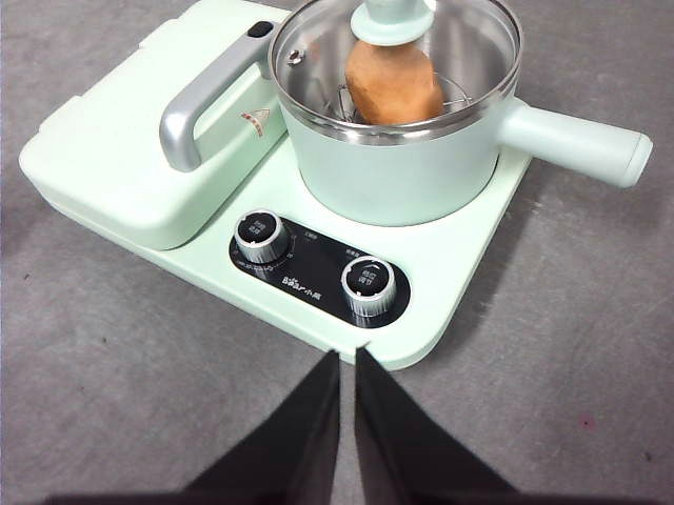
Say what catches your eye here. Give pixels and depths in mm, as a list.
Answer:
- lidded small steamer [405,158]: 274 mm
- lid [395,58]: 291 mm

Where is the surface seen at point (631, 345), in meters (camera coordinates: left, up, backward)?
(-0.193, -0.064, -0.322)

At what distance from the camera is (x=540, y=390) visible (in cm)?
31.3

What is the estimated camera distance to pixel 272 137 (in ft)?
1.243

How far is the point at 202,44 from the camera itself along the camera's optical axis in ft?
1.387

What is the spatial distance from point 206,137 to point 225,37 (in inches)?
5.54

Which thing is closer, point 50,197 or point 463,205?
point 463,205

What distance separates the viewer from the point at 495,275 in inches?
14.31

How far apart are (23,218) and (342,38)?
34.6 centimetres

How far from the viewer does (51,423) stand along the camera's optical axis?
337 mm

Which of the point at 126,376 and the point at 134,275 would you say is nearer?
the point at 126,376

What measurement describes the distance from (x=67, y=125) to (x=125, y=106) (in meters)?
0.047

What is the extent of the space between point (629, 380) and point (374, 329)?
17.2cm

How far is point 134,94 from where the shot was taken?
39.3cm

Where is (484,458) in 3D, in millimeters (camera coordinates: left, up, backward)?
(-86, -128, -295)

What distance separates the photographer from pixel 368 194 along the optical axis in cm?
30.6

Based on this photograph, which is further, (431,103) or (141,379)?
(141,379)

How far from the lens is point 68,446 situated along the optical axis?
32.6cm
